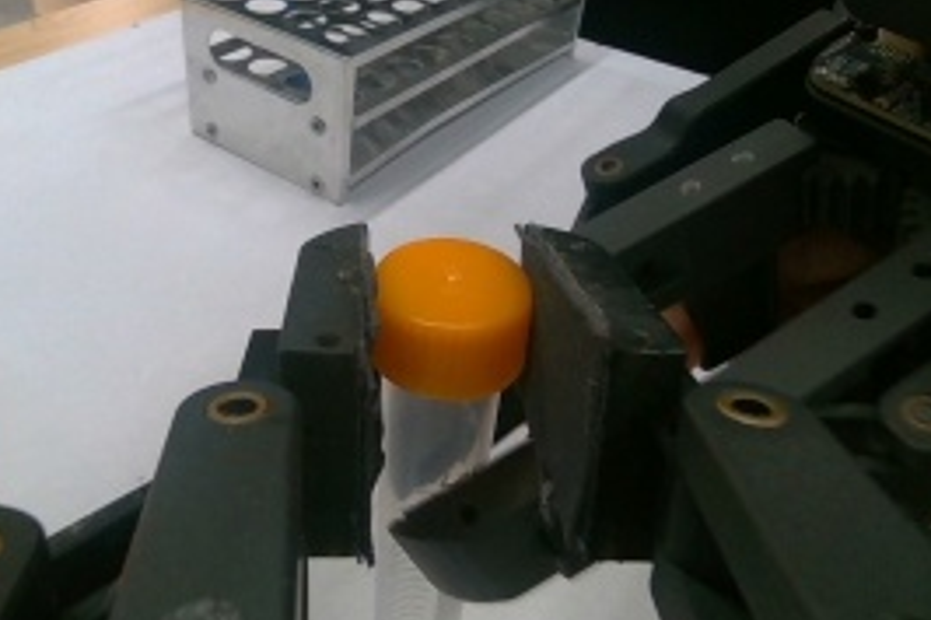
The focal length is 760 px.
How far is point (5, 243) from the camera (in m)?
0.320
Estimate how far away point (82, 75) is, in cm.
44.6
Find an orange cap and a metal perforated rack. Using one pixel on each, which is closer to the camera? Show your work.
Orange cap: pixel (453, 288), depth ≈ 9.2 cm
Metal perforated rack: pixel (365, 40), depth ≈ 32.5 cm
Comparison: 9.2 < 32.5
Answer: orange cap
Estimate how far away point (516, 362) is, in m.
0.094
